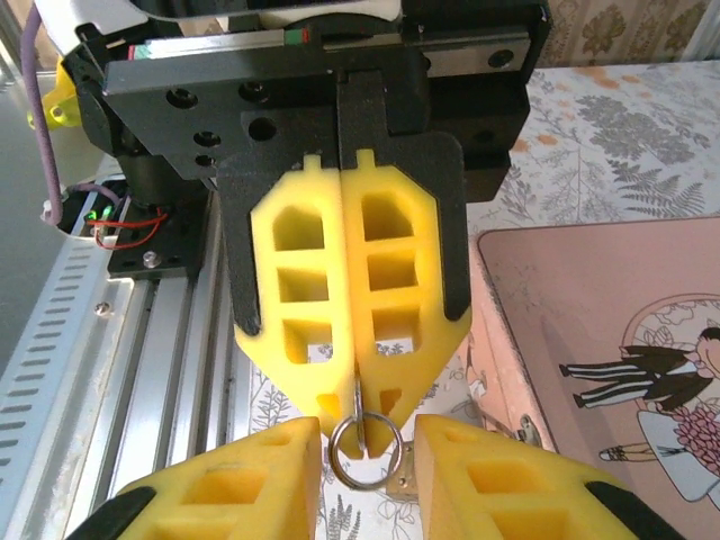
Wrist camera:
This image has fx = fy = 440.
Input: At what distance from the camera does the small metal clasp @ (523, 426) appear?
[1] 193 mm [2] 118 mm
Output: 1
Input: At what distance from the camera does the spot at (113, 178) appear?
[1] 925 mm [2] 1972 mm [3] 434 mm
Output: 3
Input: At what distance from the camera does the spot at (522, 286) appear?
[1] 534 mm [2] 351 mm [3] 231 mm
Output: 3
